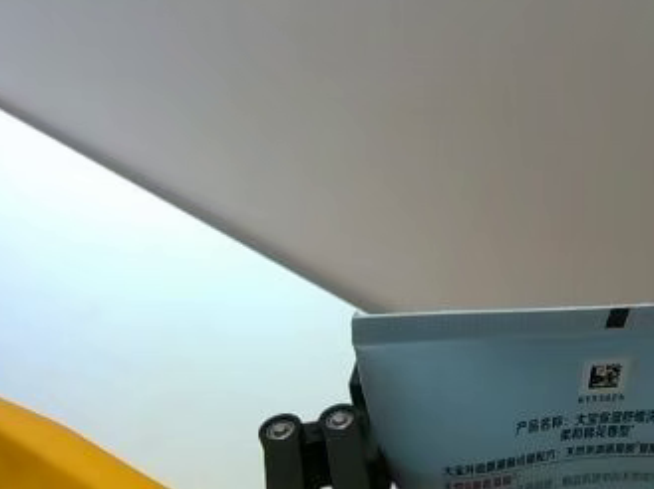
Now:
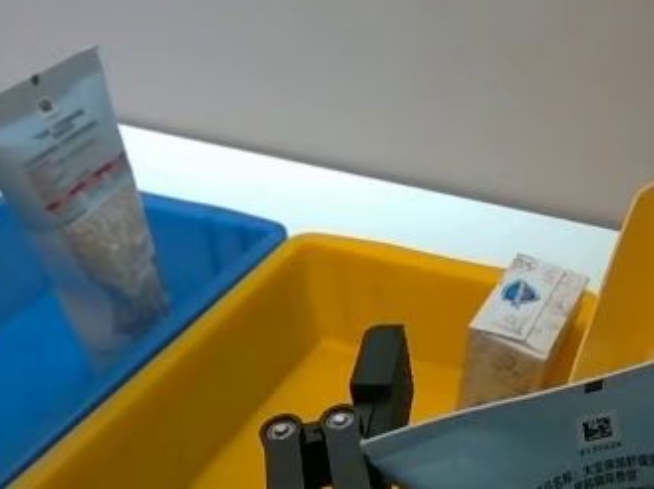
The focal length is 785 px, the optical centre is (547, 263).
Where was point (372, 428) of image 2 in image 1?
on the gripper
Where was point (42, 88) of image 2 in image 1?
out of view
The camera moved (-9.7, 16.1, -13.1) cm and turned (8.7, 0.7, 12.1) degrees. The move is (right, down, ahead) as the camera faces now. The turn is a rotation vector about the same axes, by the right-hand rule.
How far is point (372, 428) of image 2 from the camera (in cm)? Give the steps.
In image 1: it moves with the camera, so can't triangulate
Depth by eye ≈ 16.2 cm
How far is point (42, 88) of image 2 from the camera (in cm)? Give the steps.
In image 1: out of view, so can't triangulate
Depth by eye ≈ 32.9 cm
